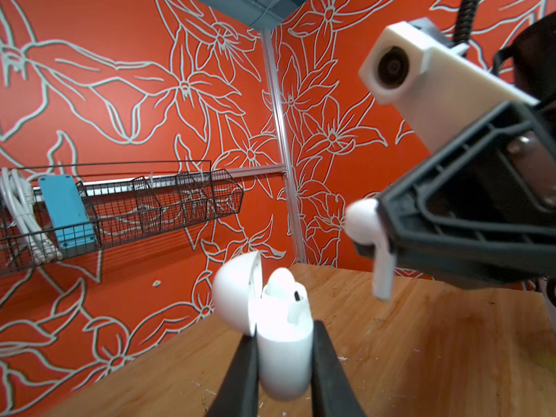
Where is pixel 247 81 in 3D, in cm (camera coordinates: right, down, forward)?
(-11.9, -46.6, 90.4)

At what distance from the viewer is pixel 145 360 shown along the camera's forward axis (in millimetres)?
560

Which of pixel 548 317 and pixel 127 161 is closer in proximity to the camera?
pixel 548 317

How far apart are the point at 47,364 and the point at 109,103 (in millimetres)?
550

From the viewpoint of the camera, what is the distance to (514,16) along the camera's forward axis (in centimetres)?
50.3

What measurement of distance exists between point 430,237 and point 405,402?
15.55 inches

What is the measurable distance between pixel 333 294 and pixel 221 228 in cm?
40.7

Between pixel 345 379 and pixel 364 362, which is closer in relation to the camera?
pixel 345 379

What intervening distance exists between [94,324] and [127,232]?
0.660 ft

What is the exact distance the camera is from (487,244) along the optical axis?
2.95 inches

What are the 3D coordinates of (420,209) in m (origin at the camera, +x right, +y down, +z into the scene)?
(0.047, 0.000, 0.076)

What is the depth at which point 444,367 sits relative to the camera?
0.385 metres

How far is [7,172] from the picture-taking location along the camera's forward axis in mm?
405

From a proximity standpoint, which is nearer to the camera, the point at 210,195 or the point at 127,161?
the point at 127,161

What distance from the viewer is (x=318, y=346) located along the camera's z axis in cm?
7.8

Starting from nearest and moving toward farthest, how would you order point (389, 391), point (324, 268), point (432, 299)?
1. point (389, 391)
2. point (432, 299)
3. point (324, 268)

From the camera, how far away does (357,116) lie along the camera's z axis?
78.8 centimetres

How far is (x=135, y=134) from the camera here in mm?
618

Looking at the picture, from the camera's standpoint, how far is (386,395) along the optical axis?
1.178 ft

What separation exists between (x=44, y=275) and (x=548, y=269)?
2.377 ft

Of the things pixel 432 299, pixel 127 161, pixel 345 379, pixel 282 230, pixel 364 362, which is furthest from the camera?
pixel 282 230

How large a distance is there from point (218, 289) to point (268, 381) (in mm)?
32

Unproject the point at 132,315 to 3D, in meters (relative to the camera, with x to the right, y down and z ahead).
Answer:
(-0.368, 0.251, 0.609)
